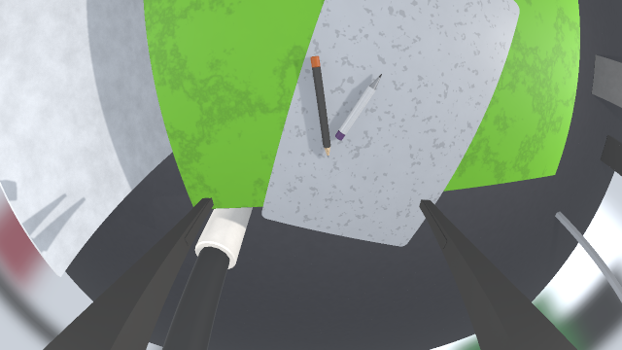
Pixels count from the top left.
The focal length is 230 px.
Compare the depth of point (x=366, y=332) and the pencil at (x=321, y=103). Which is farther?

point (x=366, y=332)

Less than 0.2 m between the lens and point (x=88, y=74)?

no

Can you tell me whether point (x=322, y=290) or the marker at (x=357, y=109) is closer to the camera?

the marker at (x=357, y=109)

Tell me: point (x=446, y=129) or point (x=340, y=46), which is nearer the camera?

point (x=340, y=46)

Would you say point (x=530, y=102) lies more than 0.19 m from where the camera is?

yes

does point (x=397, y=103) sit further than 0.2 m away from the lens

yes

